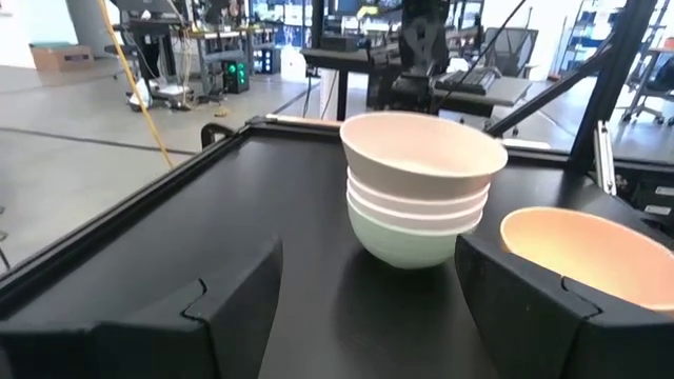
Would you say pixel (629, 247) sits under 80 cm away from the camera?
yes

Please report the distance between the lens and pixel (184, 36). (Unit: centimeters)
392.6 cm

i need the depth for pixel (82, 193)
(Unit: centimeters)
223.9 cm

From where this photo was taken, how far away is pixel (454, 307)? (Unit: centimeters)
34.1 cm

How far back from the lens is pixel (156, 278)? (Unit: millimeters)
357 mm

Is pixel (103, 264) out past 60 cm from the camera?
no

